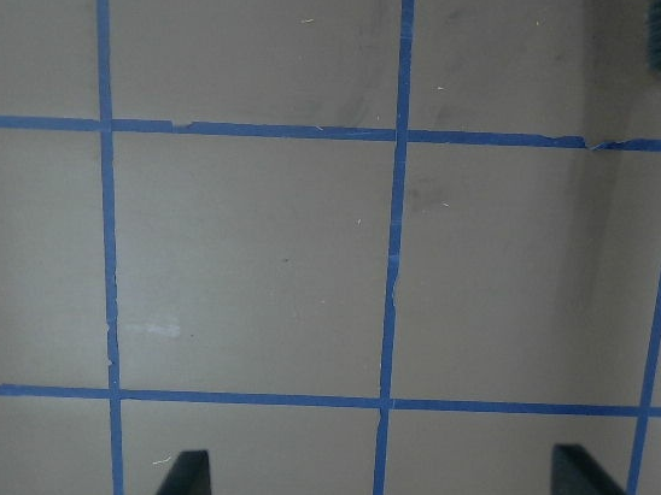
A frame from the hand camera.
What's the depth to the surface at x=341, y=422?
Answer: 508 millimeters
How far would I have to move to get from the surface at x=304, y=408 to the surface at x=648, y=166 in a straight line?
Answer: 363 millimeters
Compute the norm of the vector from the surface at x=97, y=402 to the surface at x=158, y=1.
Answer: 350 millimeters
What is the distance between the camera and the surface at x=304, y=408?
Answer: 506 millimeters
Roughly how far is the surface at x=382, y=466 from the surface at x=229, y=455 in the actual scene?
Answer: 142 millimeters
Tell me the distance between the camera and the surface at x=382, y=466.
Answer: 515 millimeters
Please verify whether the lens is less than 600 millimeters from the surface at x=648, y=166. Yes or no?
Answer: Yes
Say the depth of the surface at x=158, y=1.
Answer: 451 millimeters
